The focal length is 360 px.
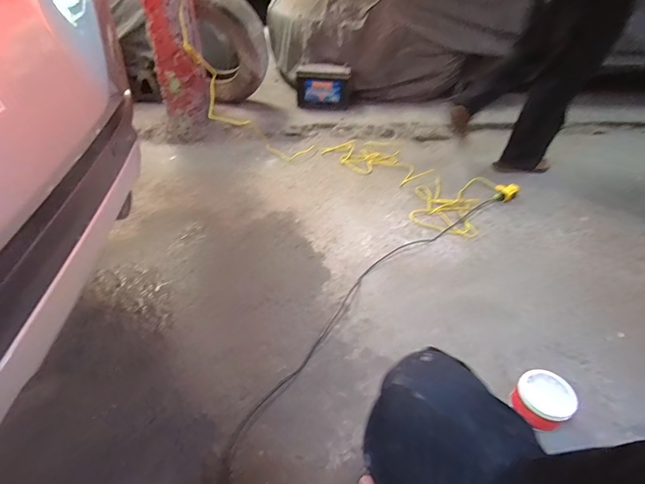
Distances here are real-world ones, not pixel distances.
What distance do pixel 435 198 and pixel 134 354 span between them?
1.168 meters

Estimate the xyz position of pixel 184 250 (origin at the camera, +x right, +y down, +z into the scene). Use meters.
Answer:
(-0.455, 0.027, 1.188)

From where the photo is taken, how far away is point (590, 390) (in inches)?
32.14

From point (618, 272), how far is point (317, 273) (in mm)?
957

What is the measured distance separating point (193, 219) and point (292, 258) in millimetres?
454

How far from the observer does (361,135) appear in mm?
1850

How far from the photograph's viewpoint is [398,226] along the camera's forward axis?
4.212ft

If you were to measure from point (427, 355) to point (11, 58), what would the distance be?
0.605m

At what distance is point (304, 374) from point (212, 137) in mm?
1313

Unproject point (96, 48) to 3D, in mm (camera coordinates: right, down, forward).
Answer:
(-374, -319, 595)

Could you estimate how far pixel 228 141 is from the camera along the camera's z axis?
5.769 feet

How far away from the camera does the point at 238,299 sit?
1.060 metres

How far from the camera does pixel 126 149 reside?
717 mm

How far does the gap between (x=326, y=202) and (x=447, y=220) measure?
466 mm

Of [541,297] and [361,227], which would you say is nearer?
[541,297]

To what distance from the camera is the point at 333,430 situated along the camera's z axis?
773 millimetres

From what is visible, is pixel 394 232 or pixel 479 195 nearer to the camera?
pixel 394 232

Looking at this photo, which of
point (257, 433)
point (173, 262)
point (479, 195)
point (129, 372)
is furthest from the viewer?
point (479, 195)

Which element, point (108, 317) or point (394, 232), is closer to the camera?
point (108, 317)

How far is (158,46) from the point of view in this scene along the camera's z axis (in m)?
1.498

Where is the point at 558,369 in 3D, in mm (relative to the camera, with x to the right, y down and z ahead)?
(567, 306, 864)

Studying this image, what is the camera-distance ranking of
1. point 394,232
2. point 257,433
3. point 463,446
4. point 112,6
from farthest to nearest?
point 112,6 > point 394,232 > point 257,433 > point 463,446

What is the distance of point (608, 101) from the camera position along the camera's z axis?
172.6 cm
